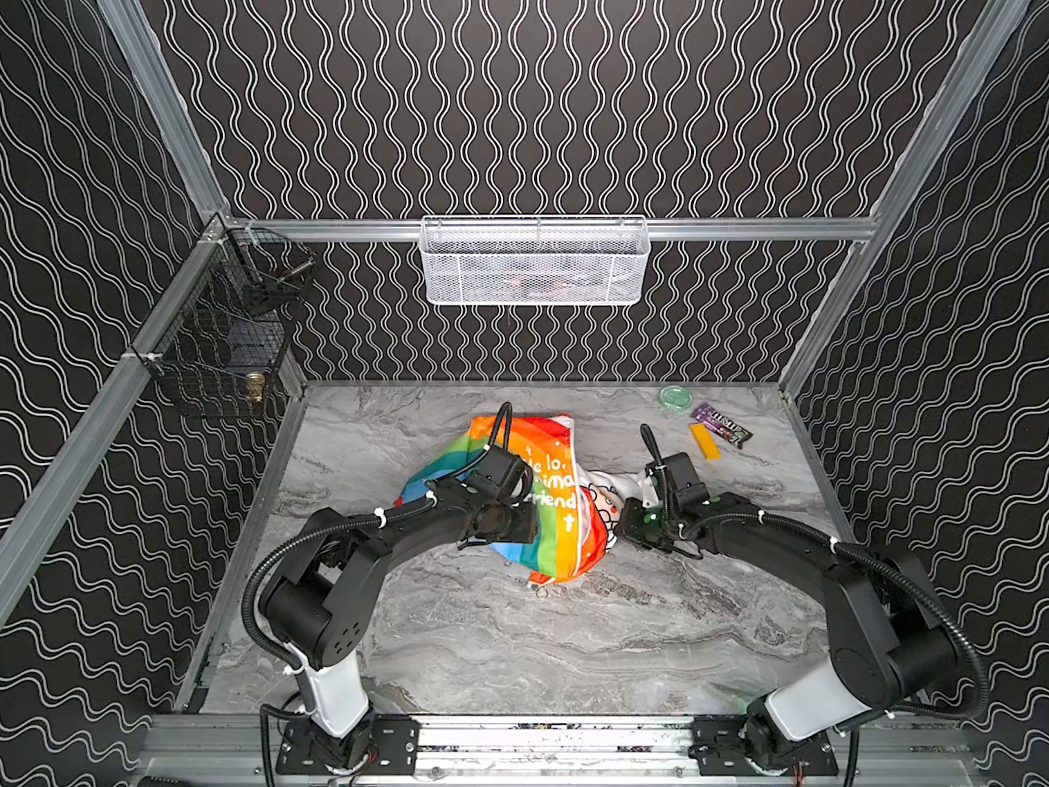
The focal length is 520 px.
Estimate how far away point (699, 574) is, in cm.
92.8
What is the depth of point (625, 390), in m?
1.217
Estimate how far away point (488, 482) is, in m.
0.745
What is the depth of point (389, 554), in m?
0.499
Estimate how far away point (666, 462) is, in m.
0.733
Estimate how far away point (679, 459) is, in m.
0.735
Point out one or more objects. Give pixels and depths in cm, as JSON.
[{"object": "green round plastic lid", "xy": [674, 396], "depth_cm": 118.2}, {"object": "purple M&M's candy packet", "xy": [717, 421], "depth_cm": 113.4}]
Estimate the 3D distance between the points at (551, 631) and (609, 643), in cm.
9.8
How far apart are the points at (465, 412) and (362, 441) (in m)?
0.234
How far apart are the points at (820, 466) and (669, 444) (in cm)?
33.7
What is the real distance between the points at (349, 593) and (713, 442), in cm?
86.0
